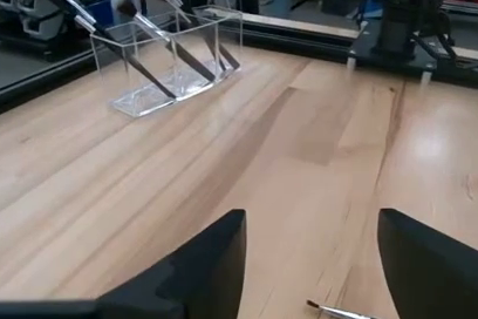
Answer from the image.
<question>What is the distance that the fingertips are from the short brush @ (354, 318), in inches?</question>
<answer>5.6</answer>
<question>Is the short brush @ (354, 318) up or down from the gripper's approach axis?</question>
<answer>down</answer>
